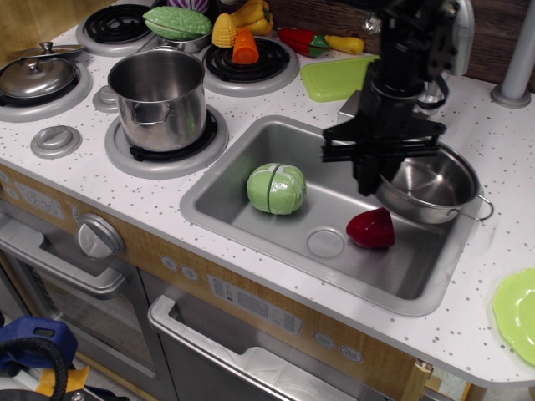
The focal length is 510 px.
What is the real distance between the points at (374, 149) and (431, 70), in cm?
8.6
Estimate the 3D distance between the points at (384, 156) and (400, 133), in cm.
3.1
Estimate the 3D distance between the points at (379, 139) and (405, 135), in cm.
2.3
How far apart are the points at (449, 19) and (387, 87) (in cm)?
6.3
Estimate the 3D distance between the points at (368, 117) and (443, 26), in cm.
9.9
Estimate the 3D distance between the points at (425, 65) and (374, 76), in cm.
3.9
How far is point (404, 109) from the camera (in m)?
0.392
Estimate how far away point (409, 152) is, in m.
0.433
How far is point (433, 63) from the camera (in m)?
0.358
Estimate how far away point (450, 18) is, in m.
0.339
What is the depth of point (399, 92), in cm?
37.6
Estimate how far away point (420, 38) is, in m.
0.366
